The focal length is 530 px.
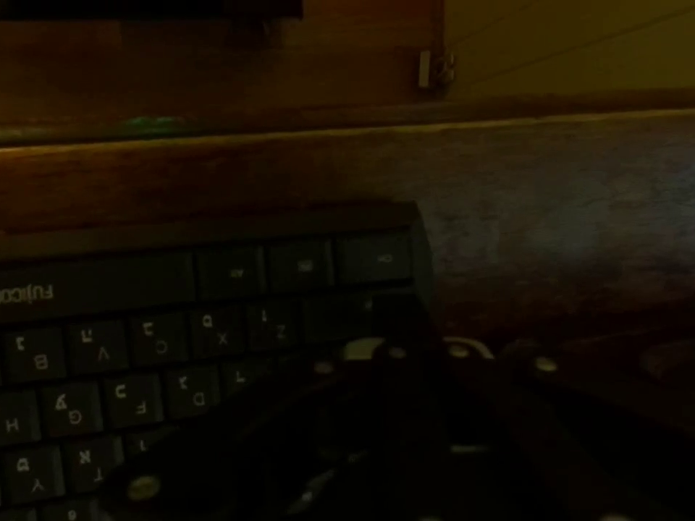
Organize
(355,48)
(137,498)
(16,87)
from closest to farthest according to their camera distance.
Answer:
(137,498) < (16,87) < (355,48)

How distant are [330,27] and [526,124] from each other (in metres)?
1.015

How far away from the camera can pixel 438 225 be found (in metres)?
0.215

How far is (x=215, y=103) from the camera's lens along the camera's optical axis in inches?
42.62

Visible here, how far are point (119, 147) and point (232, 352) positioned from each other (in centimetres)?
8.2

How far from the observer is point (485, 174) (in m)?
0.216

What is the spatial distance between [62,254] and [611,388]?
156 millimetres

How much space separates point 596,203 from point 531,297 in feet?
0.157

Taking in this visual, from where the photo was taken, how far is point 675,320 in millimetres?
253

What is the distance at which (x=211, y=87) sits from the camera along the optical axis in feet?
3.532

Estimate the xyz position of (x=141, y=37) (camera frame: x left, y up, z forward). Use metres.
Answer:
(0.409, 0.442, 1.027)

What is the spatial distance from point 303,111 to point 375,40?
1047 millimetres

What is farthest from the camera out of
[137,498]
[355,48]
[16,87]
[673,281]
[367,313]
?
[355,48]

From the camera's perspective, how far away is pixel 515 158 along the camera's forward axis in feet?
0.718

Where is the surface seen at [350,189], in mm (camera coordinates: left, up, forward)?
(-1, 27, 203)

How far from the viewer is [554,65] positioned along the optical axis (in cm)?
88.2

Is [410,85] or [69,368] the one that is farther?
[410,85]

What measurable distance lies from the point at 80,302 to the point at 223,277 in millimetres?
46

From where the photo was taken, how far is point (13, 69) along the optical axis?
0.973 m

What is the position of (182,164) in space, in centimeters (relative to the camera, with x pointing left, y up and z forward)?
(5.9, 3.4, 18.6)

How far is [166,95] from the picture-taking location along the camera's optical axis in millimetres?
1054

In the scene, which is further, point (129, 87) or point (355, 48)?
point (355, 48)
